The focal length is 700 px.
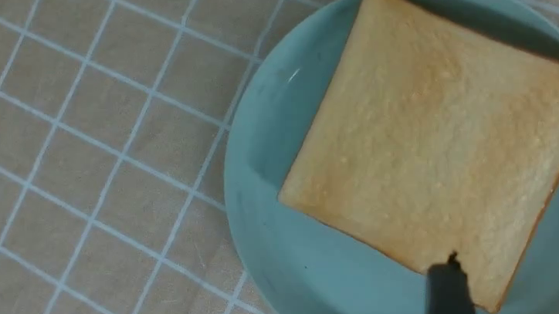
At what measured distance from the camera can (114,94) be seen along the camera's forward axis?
0.404 metres

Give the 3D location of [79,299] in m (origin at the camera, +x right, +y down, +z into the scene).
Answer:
(-0.108, 0.078, 0.394)

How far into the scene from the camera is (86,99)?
16.14 inches

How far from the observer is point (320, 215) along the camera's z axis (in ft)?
1.052

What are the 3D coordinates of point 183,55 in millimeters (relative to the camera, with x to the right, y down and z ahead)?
(-53, -56, 392)

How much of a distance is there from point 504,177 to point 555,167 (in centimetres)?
2.1

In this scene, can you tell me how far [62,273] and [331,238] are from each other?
0.157m

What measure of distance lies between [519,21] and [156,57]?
0.646 feet

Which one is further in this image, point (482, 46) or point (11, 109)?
point (11, 109)

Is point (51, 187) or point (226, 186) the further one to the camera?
point (51, 187)

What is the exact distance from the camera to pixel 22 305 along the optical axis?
0.407 metres

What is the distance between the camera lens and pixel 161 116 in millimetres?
391

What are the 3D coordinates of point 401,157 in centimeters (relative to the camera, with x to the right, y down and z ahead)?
(5.4, 0.0, 30.6)

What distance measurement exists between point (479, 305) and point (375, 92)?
104 mm

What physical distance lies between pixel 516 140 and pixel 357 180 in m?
0.071

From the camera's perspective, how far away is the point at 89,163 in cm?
40.3

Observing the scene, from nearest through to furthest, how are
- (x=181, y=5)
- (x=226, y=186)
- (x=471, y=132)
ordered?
(x=471, y=132)
(x=226, y=186)
(x=181, y=5)

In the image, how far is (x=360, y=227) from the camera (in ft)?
1.033

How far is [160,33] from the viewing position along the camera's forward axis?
39.8 cm

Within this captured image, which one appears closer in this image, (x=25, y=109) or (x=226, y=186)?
(x=226, y=186)

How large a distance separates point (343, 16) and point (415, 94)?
0.065 m

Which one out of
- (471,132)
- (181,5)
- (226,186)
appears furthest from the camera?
(181,5)

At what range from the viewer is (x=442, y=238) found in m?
0.310
